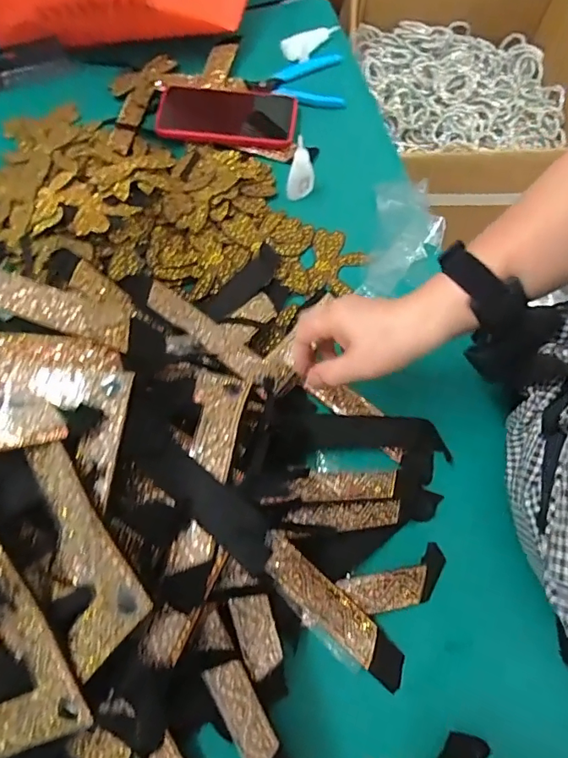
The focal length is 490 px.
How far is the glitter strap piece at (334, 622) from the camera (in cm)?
39.6
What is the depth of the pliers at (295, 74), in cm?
61.6
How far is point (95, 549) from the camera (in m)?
0.304
